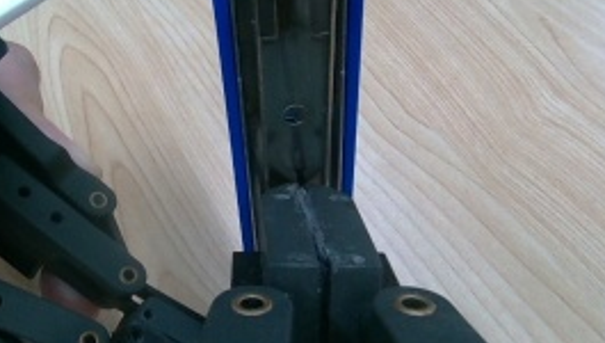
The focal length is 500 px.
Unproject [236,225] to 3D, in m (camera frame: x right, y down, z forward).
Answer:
(-0.027, 0.021, 0.195)

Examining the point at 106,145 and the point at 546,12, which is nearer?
the point at 106,145

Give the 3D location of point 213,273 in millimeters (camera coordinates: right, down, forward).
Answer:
(-34, 38, 183)

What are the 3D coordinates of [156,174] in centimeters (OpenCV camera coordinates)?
(-6.3, 0.2, 20.9)

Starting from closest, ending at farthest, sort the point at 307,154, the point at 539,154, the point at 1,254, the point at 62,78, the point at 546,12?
the point at 307,154 → the point at 1,254 → the point at 539,154 → the point at 62,78 → the point at 546,12

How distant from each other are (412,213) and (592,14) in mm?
161

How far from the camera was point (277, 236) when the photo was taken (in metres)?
0.085

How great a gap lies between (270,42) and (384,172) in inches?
4.94

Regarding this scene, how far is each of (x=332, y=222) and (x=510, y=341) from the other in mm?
115

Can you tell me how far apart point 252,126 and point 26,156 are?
6.3 centimetres

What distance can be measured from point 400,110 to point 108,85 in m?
0.141

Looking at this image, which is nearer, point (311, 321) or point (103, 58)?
point (311, 321)

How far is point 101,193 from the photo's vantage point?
0.131 m

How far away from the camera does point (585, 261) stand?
0.618ft

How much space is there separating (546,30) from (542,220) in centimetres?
11.6

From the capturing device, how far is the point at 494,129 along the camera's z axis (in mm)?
226

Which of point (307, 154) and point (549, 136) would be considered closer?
point (307, 154)

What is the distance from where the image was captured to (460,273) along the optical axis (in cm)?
18.5

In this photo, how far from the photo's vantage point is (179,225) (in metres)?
0.195

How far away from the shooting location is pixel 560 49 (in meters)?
0.256

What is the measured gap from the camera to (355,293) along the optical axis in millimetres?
76

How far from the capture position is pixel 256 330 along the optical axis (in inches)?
2.49

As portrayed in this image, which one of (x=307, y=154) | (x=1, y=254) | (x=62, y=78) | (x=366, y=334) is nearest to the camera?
(x=366, y=334)
